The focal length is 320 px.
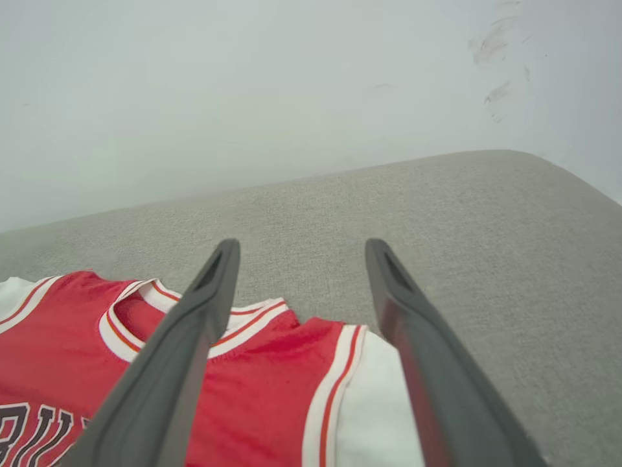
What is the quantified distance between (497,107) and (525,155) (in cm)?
19.6

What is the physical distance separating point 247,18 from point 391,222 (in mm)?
410

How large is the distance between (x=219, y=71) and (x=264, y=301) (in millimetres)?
444

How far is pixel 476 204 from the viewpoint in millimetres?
344

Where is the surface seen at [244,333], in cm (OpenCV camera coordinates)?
(-5.1, 7.7, 24.1)

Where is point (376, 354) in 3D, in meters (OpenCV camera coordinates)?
(0.045, 0.082, 0.217)

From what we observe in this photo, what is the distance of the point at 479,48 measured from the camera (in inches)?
20.72

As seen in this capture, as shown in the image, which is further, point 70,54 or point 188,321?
point 70,54

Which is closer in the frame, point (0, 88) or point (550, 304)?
point (550, 304)

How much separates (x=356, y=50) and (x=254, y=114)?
0.21 m

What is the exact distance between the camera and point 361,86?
556mm

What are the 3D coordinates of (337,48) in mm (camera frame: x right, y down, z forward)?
(44, -309, 521)

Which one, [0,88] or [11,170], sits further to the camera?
[11,170]

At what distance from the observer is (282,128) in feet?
1.95

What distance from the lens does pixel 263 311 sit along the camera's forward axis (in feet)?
0.84

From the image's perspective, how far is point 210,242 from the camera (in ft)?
1.15

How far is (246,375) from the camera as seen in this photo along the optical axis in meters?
0.22

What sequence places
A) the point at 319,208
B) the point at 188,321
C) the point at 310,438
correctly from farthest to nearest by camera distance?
the point at 319,208 → the point at 310,438 → the point at 188,321

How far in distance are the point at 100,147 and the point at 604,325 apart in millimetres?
767

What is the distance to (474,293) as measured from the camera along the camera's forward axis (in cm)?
25.2

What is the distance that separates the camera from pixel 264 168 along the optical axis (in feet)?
2.10

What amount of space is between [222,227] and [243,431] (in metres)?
0.23

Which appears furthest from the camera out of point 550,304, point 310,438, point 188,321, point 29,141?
point 29,141
